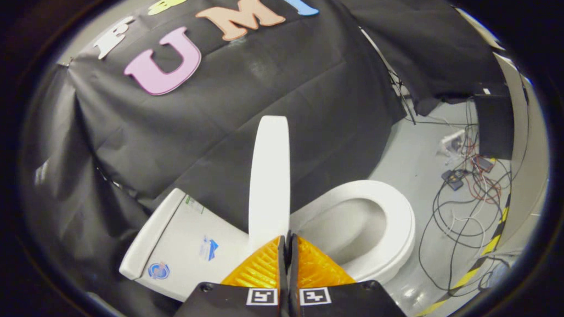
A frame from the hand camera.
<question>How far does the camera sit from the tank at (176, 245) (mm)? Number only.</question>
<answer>299</answer>
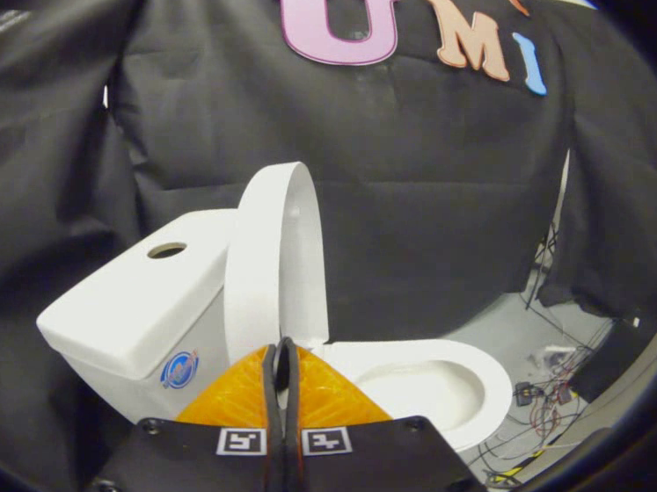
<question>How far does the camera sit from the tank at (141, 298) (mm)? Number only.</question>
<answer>191</answer>
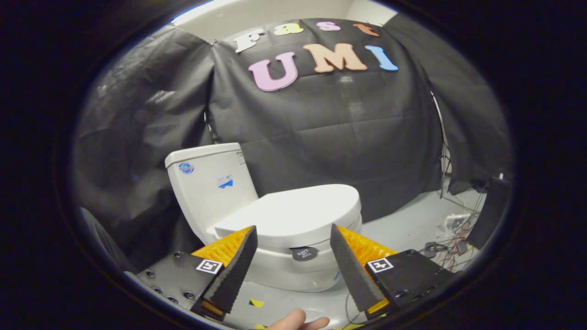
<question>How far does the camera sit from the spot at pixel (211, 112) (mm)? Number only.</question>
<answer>783</answer>
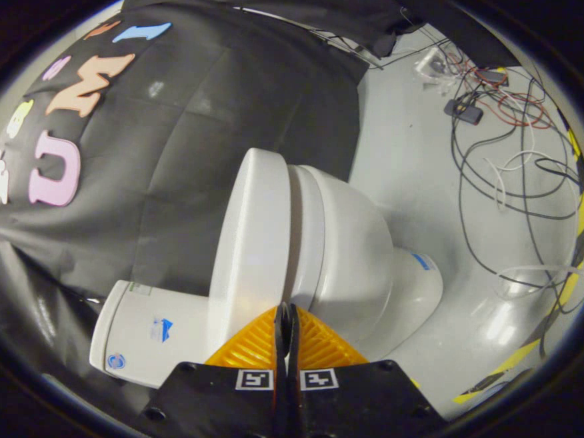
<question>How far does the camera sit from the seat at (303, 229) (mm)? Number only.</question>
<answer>156</answer>
